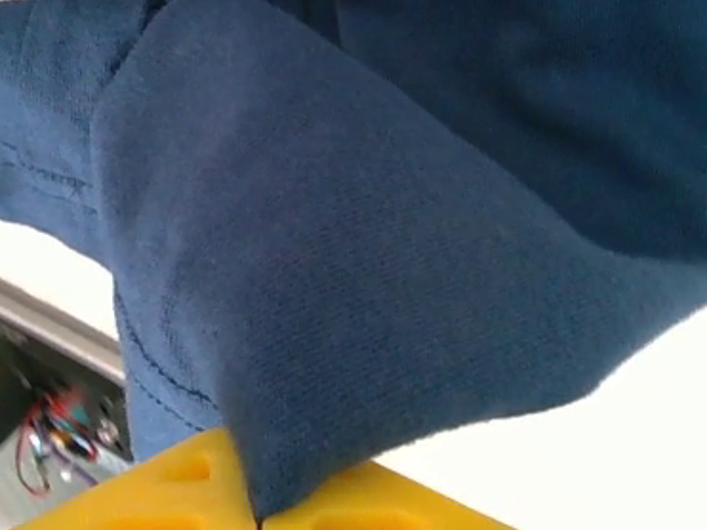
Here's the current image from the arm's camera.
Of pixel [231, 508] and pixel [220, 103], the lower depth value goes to pixel [231, 508].
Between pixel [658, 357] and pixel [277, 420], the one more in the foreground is pixel [277, 420].
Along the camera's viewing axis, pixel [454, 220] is 9.7 cm out.
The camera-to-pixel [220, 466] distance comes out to 8.2 cm.
